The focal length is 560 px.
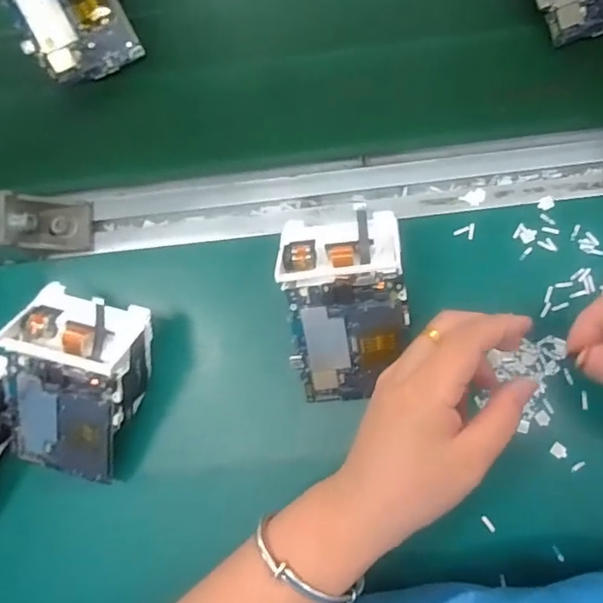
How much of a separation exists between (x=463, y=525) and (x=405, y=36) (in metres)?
0.361

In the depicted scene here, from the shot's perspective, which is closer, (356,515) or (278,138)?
(356,515)

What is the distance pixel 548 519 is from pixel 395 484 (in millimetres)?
150

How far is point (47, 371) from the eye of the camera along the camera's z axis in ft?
1.196

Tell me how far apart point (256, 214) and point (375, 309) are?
128 mm

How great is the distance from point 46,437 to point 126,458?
4.9 cm

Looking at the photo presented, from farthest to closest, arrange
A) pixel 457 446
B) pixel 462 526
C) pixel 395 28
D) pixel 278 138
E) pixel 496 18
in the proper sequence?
pixel 278 138
pixel 395 28
pixel 496 18
pixel 462 526
pixel 457 446

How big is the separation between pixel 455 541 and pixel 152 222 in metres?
0.305

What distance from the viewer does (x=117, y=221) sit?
432 mm

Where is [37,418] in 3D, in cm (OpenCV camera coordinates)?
(-16.2, 7.3, 38.7)

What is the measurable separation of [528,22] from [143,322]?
0.336 meters

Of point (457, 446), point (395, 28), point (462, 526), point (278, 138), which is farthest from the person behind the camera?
point (278, 138)

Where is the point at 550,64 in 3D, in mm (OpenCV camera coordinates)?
(180, -171, 378)

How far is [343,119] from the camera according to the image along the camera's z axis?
1.542 ft

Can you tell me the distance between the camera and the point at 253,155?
1.604 ft

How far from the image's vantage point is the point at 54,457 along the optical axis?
1.288 ft

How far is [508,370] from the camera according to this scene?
35.3cm

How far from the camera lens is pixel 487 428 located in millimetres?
264

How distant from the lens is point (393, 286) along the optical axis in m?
0.332

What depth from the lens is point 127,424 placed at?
0.405 m

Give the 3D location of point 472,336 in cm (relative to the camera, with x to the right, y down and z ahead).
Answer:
(8.6, 1.7, 26.8)

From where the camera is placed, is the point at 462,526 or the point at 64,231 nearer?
the point at 462,526

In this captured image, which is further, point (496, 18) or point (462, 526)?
point (496, 18)
